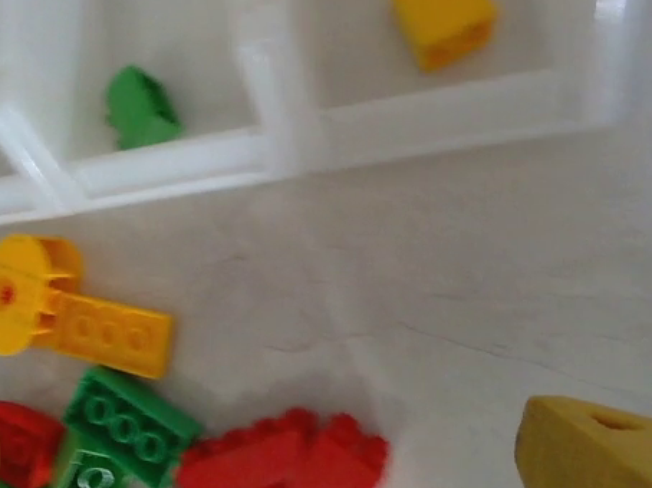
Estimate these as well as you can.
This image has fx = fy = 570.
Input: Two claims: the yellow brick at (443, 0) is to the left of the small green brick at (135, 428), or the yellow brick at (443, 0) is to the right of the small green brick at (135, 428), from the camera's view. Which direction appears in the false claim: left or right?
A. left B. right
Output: A
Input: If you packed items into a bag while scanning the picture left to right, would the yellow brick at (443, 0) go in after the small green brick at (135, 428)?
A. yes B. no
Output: A
